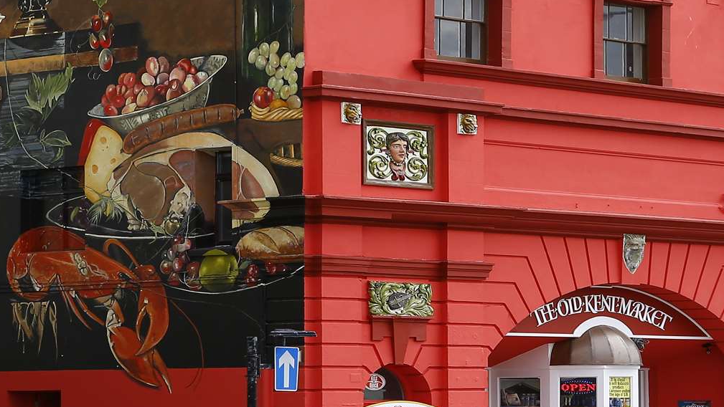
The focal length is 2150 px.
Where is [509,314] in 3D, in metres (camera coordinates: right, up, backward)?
(2.15, -1.63, -31.27)

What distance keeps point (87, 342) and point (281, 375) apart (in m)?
7.83

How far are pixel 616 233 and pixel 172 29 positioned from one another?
7.44 metres

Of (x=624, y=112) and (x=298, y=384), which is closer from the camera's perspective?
(x=298, y=384)

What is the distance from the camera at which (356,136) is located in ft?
96.7

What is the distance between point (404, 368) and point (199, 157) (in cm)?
413

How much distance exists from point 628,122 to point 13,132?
9.38m

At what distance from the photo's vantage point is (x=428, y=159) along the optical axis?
99.7ft

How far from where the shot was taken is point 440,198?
30.4 m

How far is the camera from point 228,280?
29.9 m

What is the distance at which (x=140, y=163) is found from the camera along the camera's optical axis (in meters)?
31.1

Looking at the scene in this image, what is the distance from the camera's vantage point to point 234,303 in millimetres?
29803

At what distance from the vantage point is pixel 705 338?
113ft

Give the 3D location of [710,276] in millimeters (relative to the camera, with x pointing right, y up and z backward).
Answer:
(5520, -1153, -33846)

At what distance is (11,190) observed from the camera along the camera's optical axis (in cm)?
3291

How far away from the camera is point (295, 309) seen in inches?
1144

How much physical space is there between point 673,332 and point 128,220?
9.04 meters

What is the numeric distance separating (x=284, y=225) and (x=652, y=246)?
22.3ft

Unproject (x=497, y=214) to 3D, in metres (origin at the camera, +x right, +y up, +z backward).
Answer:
(1.94, -0.16, -30.68)
